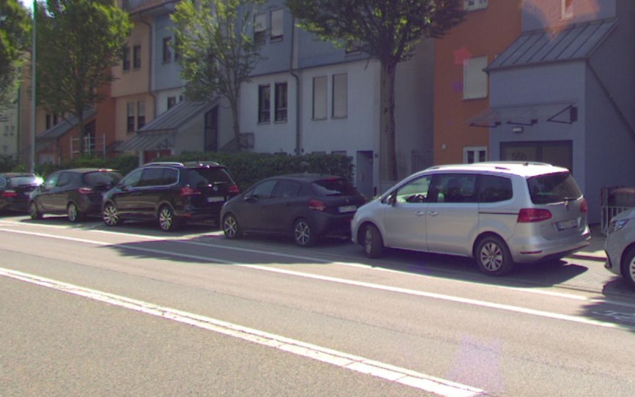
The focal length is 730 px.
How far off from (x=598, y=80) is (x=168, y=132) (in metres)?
17.7

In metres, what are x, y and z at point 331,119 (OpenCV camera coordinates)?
(0.54, -2.75, 26.26)

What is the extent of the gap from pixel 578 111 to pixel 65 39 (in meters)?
23.9

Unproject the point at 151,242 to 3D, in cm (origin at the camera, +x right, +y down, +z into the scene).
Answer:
(-372, 95, 1773)

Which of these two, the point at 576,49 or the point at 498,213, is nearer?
the point at 498,213

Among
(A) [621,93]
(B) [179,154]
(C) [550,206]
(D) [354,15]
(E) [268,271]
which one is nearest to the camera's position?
(C) [550,206]

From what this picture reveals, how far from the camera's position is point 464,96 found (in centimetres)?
2230

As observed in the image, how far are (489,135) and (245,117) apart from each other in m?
14.2

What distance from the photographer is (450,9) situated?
18.6 meters

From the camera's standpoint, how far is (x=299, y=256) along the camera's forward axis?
15.0 metres

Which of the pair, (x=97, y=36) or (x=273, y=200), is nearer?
(x=273, y=200)

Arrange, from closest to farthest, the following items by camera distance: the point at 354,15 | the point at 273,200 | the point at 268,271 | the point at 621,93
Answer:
the point at 268,271, the point at 273,200, the point at 621,93, the point at 354,15

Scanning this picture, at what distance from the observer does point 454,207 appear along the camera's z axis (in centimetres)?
1193

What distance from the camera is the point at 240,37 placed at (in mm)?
25878

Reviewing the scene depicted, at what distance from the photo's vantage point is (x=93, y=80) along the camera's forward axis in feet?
111

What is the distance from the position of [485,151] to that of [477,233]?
10.6 m

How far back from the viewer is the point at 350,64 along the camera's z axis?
24.9 m

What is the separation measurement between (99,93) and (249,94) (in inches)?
491

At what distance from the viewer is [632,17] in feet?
57.6

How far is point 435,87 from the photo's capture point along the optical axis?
23174mm

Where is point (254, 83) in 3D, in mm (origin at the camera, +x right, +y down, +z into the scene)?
(-2427, -4487, 29873)

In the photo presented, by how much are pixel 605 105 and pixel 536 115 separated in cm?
167

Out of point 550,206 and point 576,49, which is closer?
point 550,206
